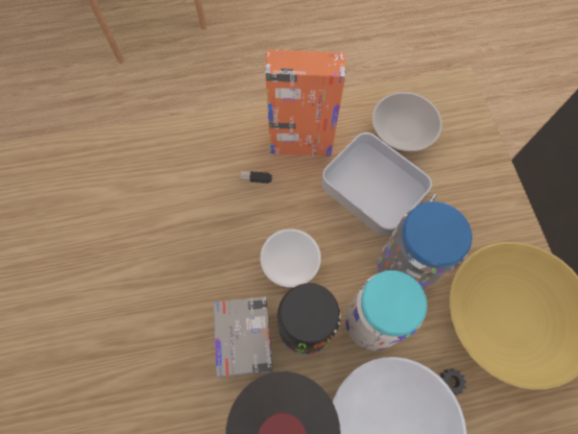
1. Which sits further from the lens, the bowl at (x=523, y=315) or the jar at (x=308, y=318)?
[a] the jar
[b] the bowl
[b]
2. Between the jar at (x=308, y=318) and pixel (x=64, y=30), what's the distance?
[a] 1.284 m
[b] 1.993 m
[b]
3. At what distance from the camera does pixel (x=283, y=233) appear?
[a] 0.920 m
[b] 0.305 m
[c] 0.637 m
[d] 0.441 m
[c]
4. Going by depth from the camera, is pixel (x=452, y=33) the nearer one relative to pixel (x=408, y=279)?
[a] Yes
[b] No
[b]
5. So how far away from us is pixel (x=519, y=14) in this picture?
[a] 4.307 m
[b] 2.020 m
[b]
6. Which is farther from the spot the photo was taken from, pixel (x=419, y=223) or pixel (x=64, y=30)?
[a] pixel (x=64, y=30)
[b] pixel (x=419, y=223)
[a]
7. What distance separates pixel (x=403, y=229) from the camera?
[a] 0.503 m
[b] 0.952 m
[a]
